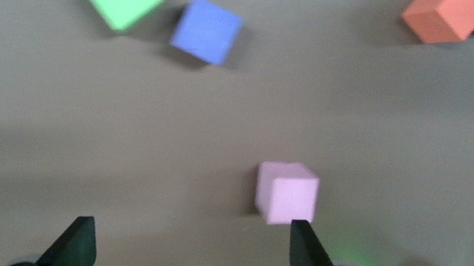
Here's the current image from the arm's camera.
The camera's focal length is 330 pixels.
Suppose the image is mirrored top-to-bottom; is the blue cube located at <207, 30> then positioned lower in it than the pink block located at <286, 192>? yes
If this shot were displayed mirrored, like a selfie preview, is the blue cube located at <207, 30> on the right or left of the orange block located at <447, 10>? right
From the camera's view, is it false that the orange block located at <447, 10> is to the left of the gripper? yes
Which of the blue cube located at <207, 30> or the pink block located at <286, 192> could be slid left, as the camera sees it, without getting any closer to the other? the blue cube
